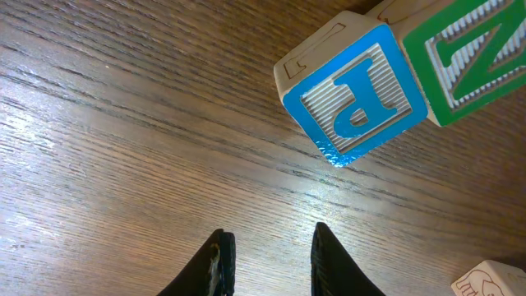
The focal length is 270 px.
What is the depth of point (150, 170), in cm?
11.6
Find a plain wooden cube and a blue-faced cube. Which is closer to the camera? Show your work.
Plain wooden cube: pixel (496, 279), depth ≈ 14.5 cm
Blue-faced cube: pixel (351, 95), depth ≈ 6.7 cm
Comparison: 6.7 < 14.5
Closer: blue-faced cube
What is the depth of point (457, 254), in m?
0.153
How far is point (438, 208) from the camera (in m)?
0.133
